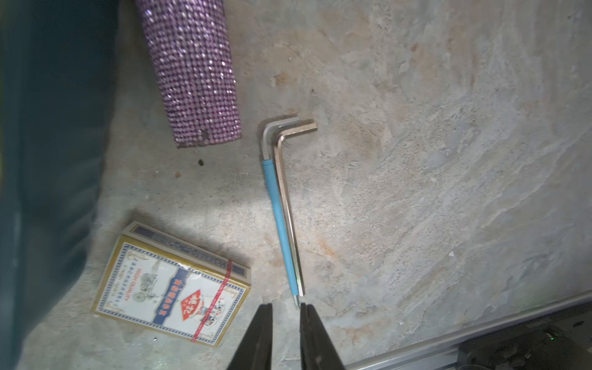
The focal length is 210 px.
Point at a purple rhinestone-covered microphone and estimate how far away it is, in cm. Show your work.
Location: (183, 26)
Edges: (156, 75), (231, 63)
Span in pixels = sqrt((231 - 156)^2 + (75 - 63)^2) = 76 px
Real span: about 3.3 cm
Depth = focal length * real span / span in pixels = 210 * 3.3 / 76 = 9.1 cm
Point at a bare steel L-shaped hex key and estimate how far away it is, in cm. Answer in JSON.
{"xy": [307, 127], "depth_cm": 13.8}
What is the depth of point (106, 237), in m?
0.137
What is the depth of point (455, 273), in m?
0.205
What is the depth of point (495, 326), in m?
0.237
